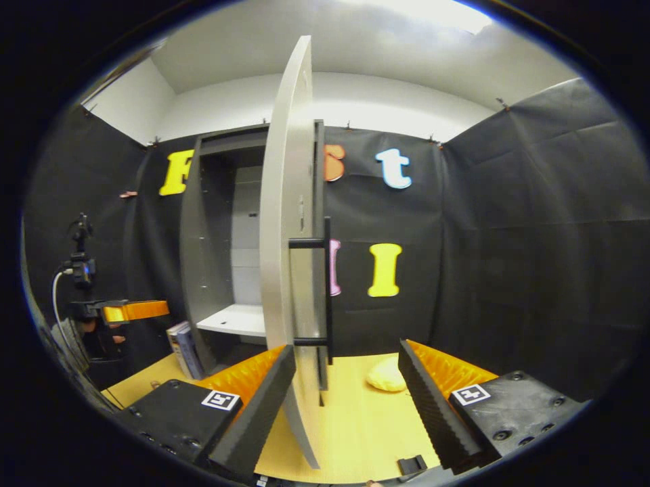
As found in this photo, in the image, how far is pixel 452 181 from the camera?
3.389 ft

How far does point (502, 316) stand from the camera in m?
0.652

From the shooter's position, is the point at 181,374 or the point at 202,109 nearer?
the point at 181,374

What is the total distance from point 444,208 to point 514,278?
0.607m

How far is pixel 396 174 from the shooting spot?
1095mm

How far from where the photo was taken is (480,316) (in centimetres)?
77.2

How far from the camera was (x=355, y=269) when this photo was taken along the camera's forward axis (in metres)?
1.036

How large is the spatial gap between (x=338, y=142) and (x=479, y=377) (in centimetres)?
125.7

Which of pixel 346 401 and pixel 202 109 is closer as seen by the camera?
pixel 346 401

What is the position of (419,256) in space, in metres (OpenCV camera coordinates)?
(0.497, 0.078, 1.064)

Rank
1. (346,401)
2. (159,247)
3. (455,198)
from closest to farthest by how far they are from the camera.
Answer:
(346,401), (159,247), (455,198)

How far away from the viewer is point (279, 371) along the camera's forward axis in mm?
106

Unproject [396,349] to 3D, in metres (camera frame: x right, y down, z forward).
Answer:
(0.387, 0.668, 1.022)

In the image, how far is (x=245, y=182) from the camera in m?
0.804

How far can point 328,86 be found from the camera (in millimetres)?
1148

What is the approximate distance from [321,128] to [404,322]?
1082 millimetres

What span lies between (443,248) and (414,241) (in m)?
0.191

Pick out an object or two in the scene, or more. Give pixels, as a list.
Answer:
- wooden table (353, 420)
- door (286, 237)
